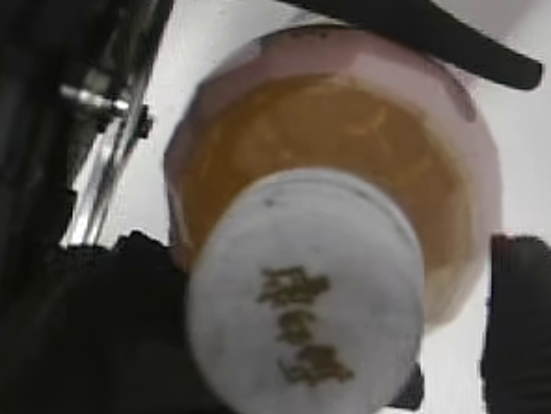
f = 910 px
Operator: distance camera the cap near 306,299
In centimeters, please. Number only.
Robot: 11.3
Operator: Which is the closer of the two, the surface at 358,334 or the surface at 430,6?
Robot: surface at 358,334
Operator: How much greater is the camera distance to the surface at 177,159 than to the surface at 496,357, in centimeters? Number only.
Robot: 5.0
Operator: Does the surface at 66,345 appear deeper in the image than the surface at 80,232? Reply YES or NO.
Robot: NO
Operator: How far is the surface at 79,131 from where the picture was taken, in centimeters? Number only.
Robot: 17.4
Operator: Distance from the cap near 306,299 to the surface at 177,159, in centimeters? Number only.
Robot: 6.0
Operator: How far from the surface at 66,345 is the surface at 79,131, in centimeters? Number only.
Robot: 8.0
